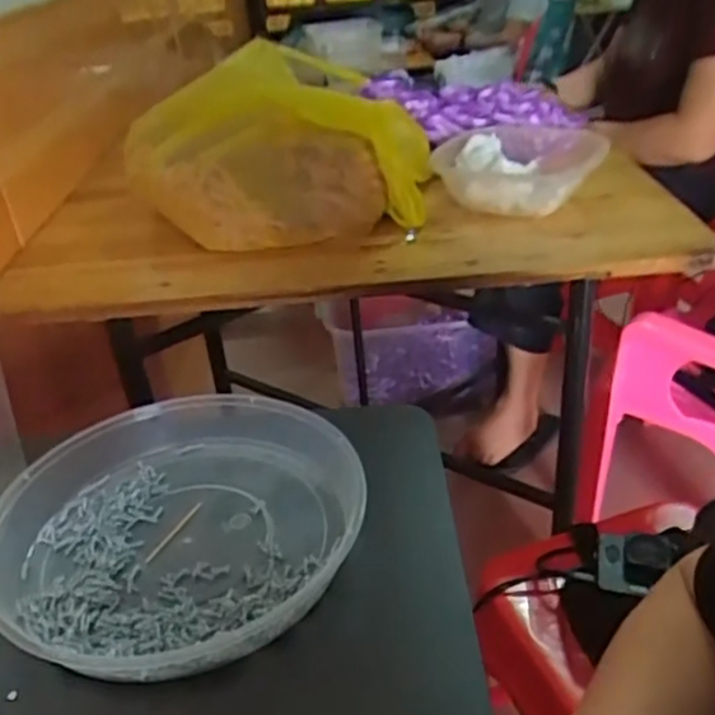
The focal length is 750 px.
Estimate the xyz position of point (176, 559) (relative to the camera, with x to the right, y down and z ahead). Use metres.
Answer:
(-0.115, 0.128, 0.476)

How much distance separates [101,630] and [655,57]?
1760 mm

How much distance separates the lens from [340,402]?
2095 mm

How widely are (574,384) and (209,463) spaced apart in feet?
2.62

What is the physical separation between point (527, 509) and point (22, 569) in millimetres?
1064

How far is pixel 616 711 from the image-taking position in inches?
12.99

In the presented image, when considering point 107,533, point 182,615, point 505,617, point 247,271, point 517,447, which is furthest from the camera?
point 517,447

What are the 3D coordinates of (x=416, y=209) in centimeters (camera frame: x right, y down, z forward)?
(8.2, -20.7, 104.0)

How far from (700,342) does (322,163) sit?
2.243 feet

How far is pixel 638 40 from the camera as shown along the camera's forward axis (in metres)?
1.74

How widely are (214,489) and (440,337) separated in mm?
1424

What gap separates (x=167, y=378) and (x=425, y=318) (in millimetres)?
628

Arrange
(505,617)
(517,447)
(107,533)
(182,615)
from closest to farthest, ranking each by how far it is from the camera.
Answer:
(182,615) < (107,533) < (505,617) < (517,447)

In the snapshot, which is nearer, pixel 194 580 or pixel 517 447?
pixel 194 580

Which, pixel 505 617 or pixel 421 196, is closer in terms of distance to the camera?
pixel 505 617

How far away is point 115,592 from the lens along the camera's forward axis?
1.490 ft

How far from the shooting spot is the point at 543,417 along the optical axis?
1813 mm

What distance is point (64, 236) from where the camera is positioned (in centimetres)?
103.7

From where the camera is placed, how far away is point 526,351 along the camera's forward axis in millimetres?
1641

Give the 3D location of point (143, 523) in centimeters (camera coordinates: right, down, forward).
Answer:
(-14.5, 11.2, 50.6)

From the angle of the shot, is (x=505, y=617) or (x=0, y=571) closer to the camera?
(x=0, y=571)

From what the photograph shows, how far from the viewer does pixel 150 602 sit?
44.6 cm

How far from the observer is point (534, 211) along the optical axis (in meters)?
0.96
